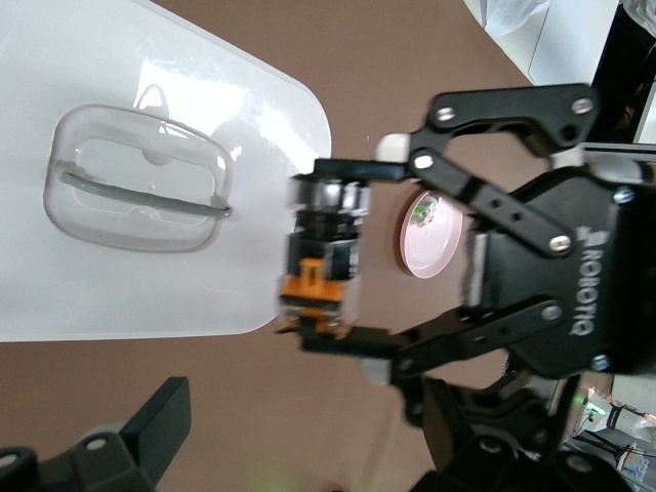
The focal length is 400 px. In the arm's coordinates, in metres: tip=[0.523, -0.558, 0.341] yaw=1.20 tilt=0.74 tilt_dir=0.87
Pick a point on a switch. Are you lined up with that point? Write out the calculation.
Switch: pixel (320, 270)
Spot straight below the gripper: (153, 277)
Gap right in the image ≈ 0.009 m
Gap up in the image ≈ 0.056 m
Image right, in the arm's axes = (cos(yaw), sin(yaw)) = (cos(1.20), sin(1.20)) = (0.362, 0.932)
Image up, in the arm's axes = (-sin(yaw), cos(yaw)) = (-0.932, 0.362)
Move = gap right × image right + gap up × image up = 0.009 × (0.362, 0.932) + 0.056 × (-0.932, 0.362) = (-0.049, 0.029) m
New position = tip + move = (0.523, -0.558) + (-0.049, 0.029) = (0.474, -0.529) m
Distance to move = √((-0.049)² + 0.029²) = 0.057 m
Lined up (within 0.02 m)? 0.057 ≥ 0.02, so no
